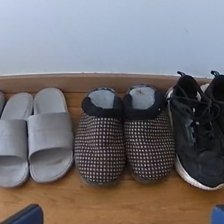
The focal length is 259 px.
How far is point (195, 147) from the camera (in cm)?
47.9
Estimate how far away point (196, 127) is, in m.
0.485
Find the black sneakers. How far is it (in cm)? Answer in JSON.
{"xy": [216, 132], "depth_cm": 49.8}
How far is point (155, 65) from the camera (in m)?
0.583
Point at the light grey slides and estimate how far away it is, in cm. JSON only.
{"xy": [31, 139], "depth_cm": 47.3}
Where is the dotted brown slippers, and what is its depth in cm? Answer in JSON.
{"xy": [128, 134], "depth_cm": 47.9}
